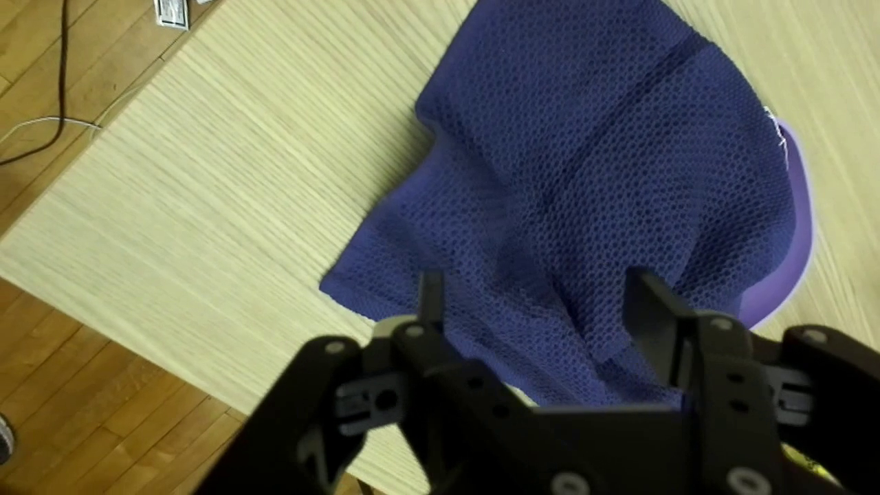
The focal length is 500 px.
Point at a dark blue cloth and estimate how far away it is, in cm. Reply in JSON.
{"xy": [603, 166], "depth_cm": 31.6}
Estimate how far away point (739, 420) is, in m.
0.081
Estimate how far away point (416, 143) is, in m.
0.304
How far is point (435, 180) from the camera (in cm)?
26.0
